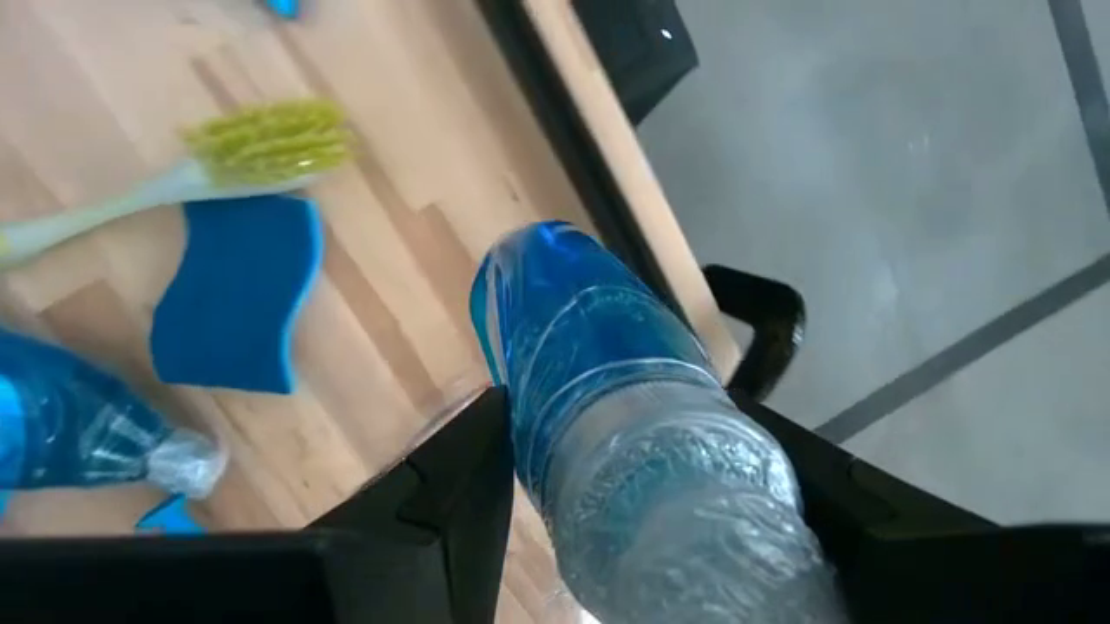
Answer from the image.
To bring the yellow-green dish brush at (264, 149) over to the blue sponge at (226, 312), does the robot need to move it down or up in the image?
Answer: down
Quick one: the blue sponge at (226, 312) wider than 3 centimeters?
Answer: yes
